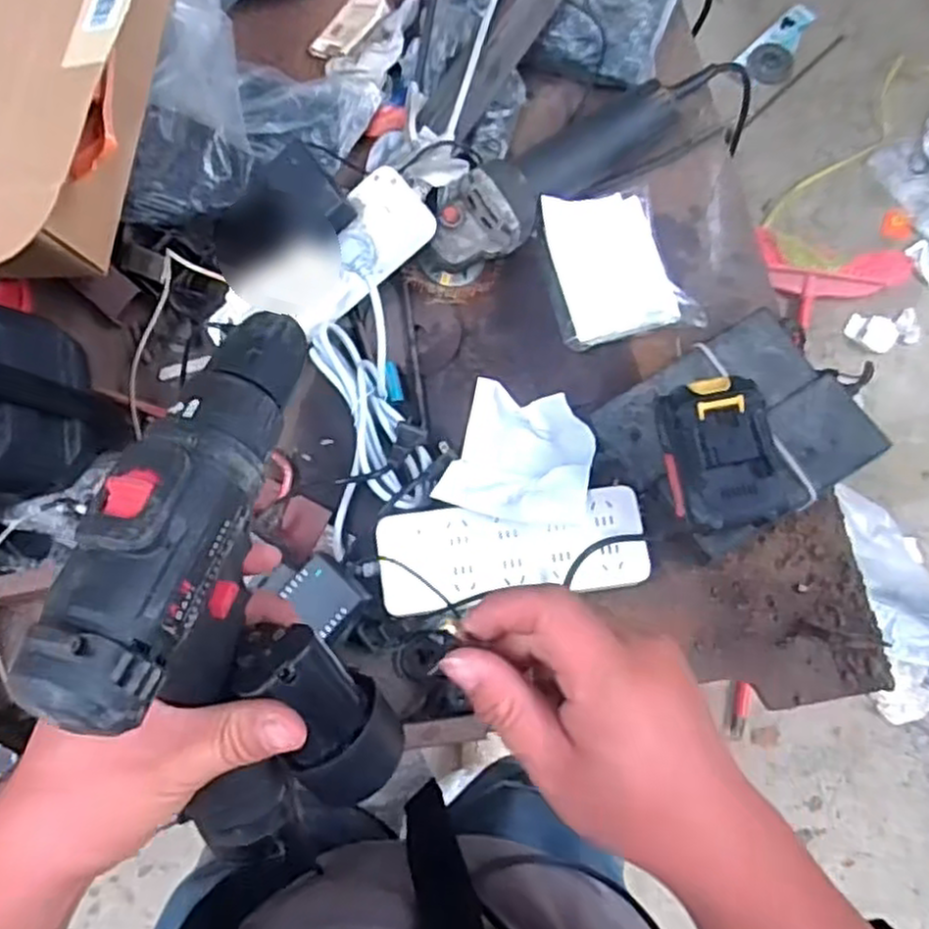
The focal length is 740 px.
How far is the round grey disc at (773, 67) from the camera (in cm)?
147.2
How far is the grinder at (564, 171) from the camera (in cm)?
69.6
